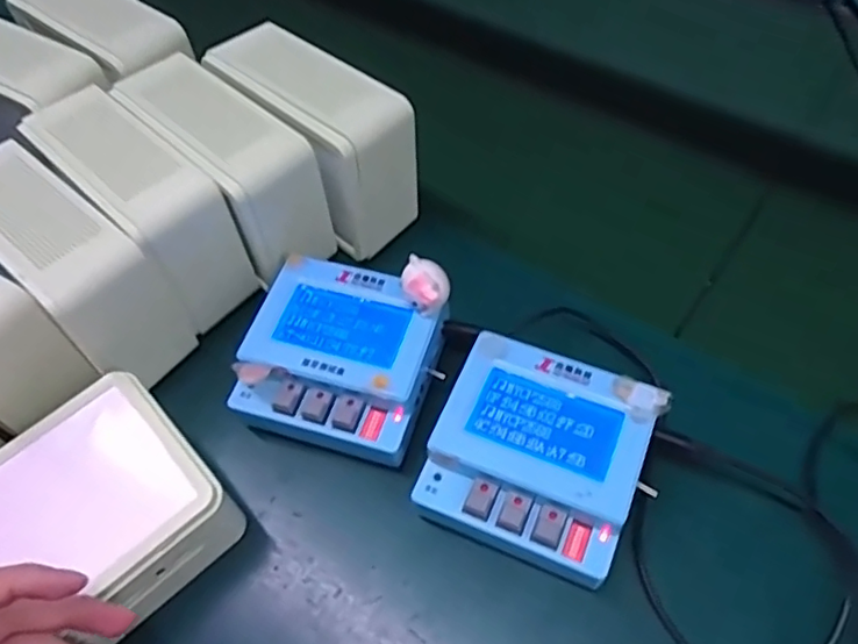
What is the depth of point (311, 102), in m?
0.422
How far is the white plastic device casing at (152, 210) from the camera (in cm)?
42.9
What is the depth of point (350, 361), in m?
0.371
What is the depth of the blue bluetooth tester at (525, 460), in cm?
35.7
